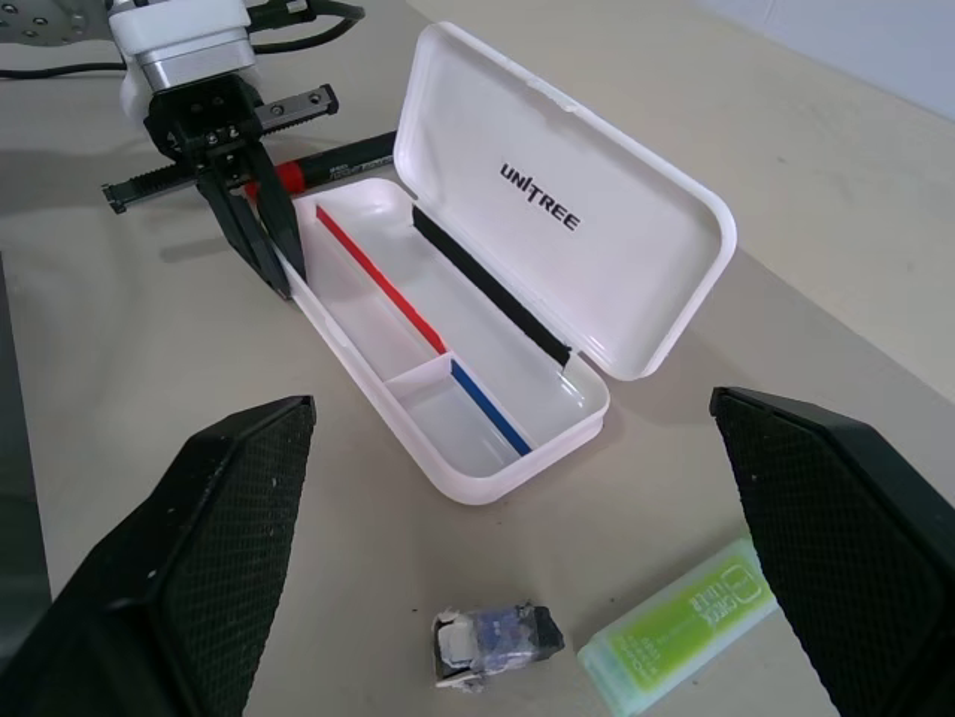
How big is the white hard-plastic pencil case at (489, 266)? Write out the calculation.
Real span ~ 14.3 cm
Edge pixels: (381, 412), (600, 119)
Apparent span = sqrt((600 - 381)**2 + (412 - 119)**2) = 366 px
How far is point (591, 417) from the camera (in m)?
0.235
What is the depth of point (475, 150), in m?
0.280
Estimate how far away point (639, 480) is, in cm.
23.4
